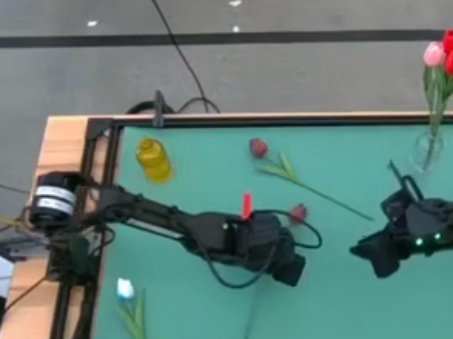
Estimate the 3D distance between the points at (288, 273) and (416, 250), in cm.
24.1
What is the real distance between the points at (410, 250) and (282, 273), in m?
0.244
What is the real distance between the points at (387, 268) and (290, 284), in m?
0.212
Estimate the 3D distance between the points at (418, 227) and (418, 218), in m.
0.014
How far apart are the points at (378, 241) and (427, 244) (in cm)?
8.7
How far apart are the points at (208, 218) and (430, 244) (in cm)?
36.2
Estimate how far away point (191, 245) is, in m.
0.782
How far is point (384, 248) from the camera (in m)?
0.776
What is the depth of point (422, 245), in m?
0.807
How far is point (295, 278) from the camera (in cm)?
91.5
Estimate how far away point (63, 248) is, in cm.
83.6
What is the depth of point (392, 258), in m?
0.789
